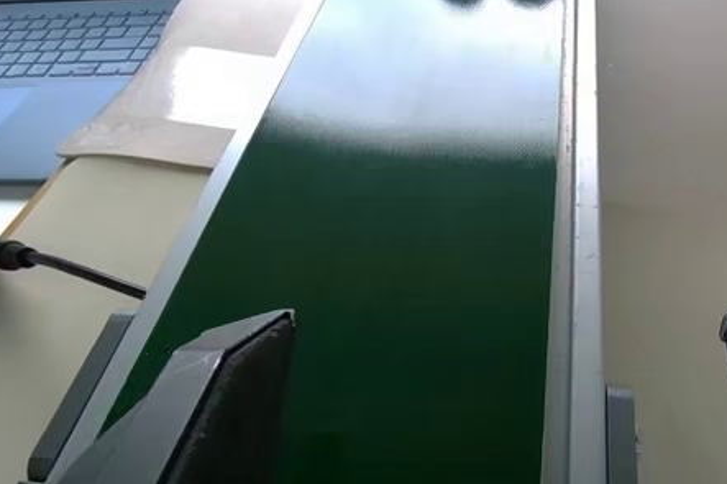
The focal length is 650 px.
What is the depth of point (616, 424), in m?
0.11
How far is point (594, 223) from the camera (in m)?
0.14
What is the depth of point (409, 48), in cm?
18.2
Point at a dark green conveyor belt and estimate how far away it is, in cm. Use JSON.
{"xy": [386, 202], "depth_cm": 15.1}
